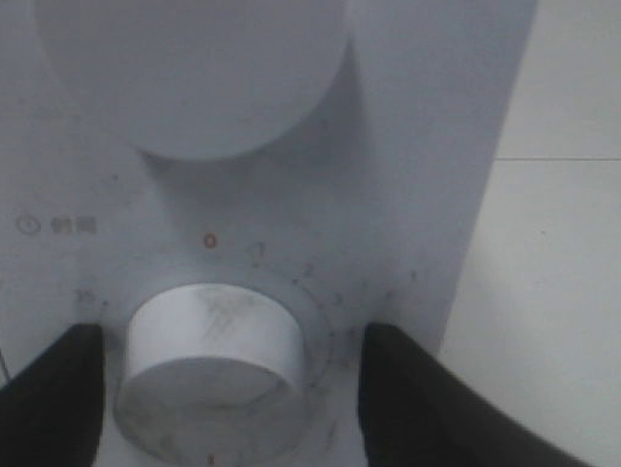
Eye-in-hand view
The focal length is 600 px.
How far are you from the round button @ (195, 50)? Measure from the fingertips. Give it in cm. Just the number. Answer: 7.0
